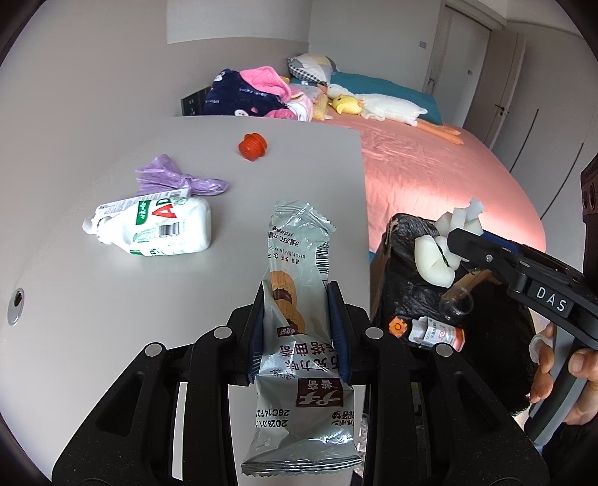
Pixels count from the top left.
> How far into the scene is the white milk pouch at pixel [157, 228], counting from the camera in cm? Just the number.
20.0
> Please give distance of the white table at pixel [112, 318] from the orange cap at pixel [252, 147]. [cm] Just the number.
29.4
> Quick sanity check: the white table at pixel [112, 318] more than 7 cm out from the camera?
Yes.
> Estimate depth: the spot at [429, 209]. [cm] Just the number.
90.9
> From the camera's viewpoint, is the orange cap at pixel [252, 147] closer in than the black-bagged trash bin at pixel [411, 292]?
Yes.
